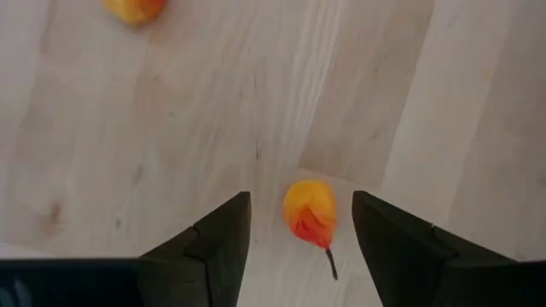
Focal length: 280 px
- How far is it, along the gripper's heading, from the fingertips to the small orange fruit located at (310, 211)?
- Around 0.5 in
